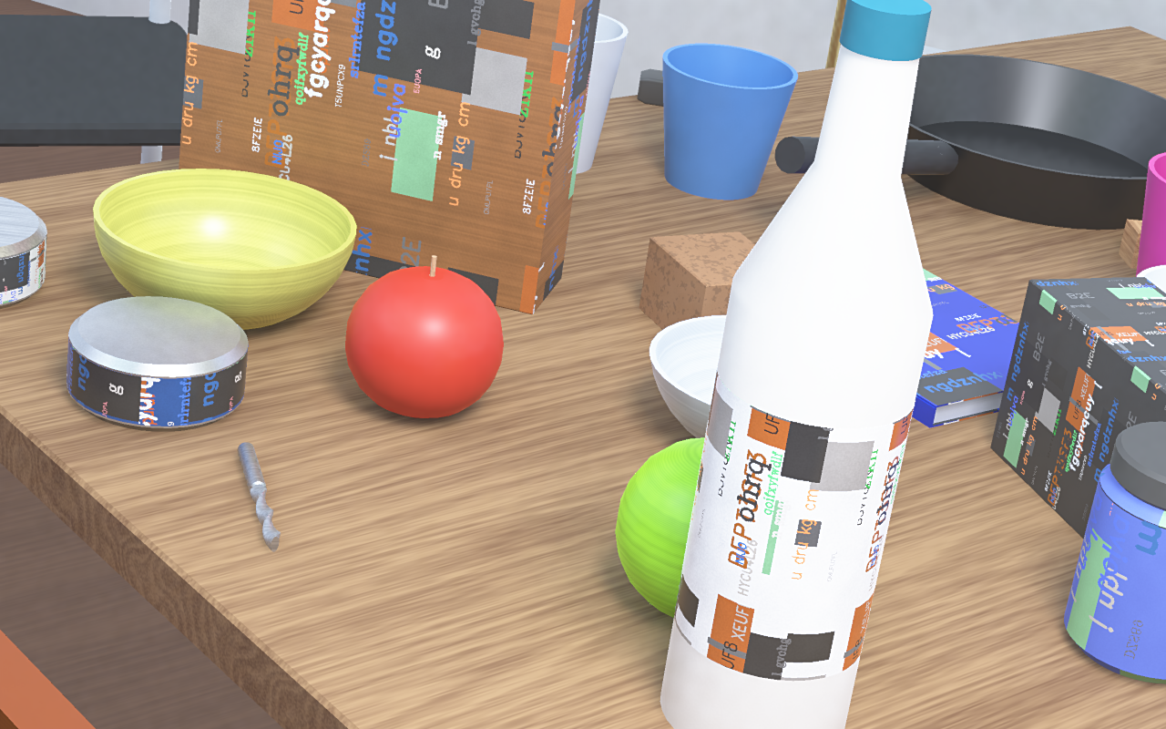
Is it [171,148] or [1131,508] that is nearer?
[1131,508]

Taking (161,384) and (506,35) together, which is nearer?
(161,384)

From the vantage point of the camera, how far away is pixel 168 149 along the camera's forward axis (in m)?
4.065

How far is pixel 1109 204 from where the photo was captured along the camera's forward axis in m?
1.517

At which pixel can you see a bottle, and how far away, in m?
(809,415), 0.867 m

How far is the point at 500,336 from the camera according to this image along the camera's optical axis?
1.153 metres

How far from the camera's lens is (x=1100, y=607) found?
3.356 ft

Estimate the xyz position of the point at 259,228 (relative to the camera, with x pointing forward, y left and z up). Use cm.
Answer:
(129.1, 17.7, 7.4)

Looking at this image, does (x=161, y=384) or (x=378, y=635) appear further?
(x=161, y=384)

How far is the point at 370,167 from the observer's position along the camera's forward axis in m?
1.287

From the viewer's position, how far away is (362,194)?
1.295m

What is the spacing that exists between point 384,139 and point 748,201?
30.6cm

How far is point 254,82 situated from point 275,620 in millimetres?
404

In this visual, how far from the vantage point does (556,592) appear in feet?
3.382

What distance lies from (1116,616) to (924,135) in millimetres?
572

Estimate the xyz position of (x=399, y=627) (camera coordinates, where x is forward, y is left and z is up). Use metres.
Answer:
(0.988, 0.077, -0.110)

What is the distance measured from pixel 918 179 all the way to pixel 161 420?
64.1cm

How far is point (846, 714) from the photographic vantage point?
37.45 inches
